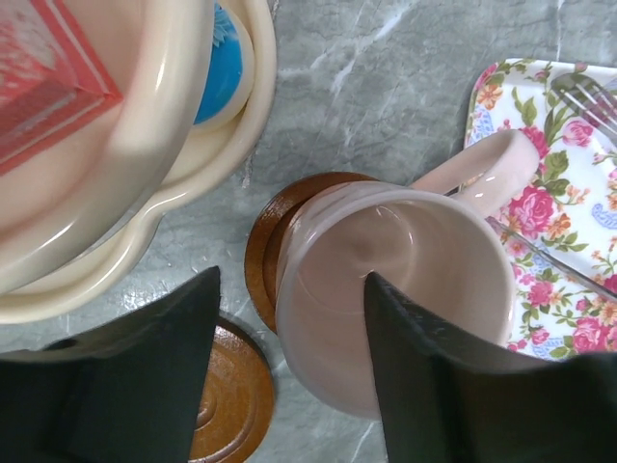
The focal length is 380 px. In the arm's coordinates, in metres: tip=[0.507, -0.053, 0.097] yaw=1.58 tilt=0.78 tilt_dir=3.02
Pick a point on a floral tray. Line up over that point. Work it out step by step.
Floral tray: at (564, 212)
Spot straight below the gripper: (292, 278)
Offset right in the image ≈ 0.180 m
Offset up in the image ≈ 0.023 m
Image right, in the arm's axes = (cos(yaw), sin(yaw)) = (cos(1.58), sin(1.58)) = (-0.009, 1.000)
Image up, in the arm's axes = (-sin(yaw), cos(yaw)) = (-1.000, -0.009)
Move = offset right · image right + offset up · image up = 0.180 · (-0.009, 1.000) + 0.023 · (-1.000, -0.009) = (-0.025, 0.180) m
Target = tip + move = (0.507, -0.053) + (-0.025, 0.180) = (0.482, 0.127) m
Distance to move = √((-0.025)² + 0.180²) = 0.182 m
Lined up already (within 0.02 m)? 0.182 ≥ 0.02, so no
